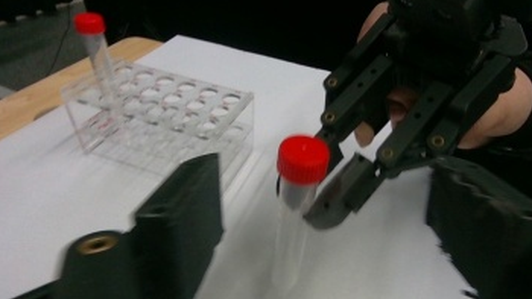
the red screw cap at pixel column 304, row 154 est. width: 2.0 cm
